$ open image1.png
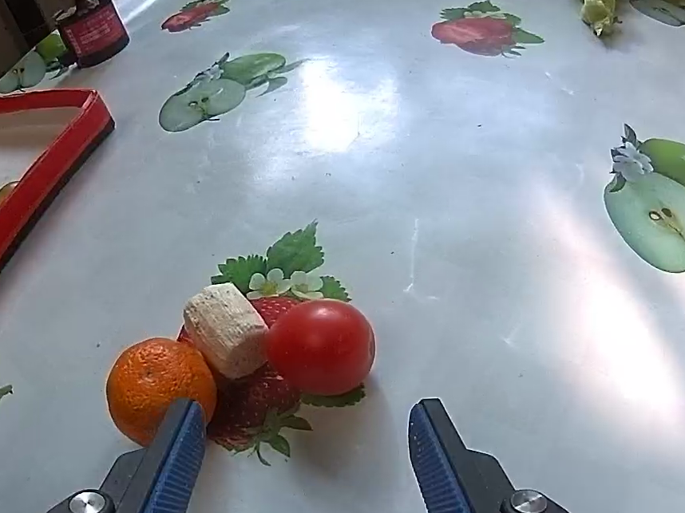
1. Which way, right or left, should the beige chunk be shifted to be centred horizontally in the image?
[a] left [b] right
[b]
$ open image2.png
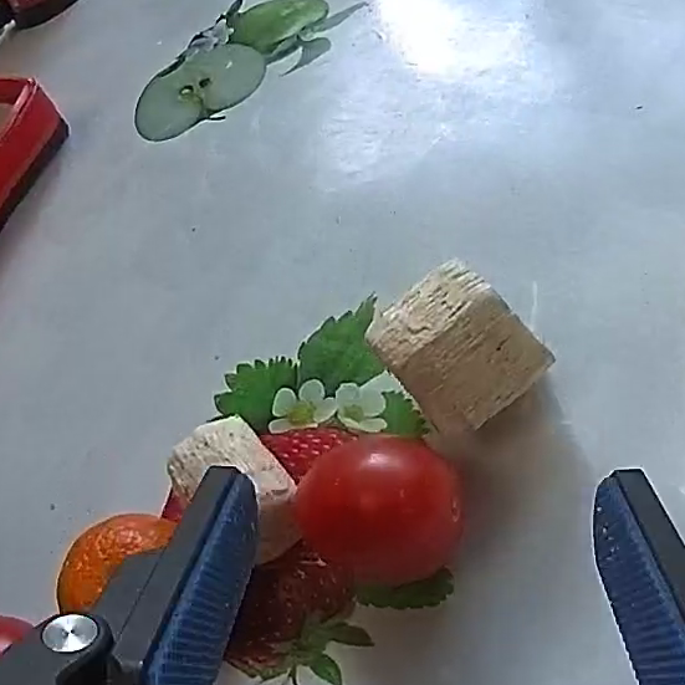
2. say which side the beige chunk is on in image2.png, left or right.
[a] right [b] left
[a]
